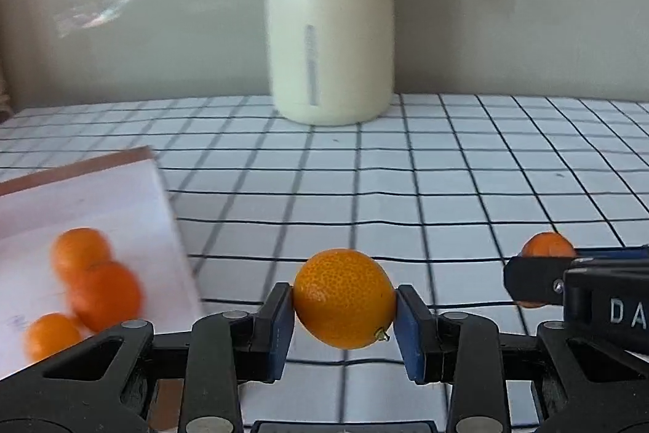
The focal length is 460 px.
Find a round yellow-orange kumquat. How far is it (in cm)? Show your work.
Location: (346, 299)
Edges: (344, 249), (344, 349)
Apparent size = 349 − 249 = 100 px
True size ≈ 3.2 cm
Depth = focal length × true size / apparent size = 460 × 3.2 / 100 = 14.7 cm
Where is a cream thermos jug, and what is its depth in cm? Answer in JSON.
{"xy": [329, 5], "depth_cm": 40.7}
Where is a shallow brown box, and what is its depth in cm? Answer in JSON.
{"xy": [38, 184], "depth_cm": 28.9}
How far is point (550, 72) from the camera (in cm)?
55.9
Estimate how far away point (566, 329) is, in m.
0.090
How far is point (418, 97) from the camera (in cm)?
53.8
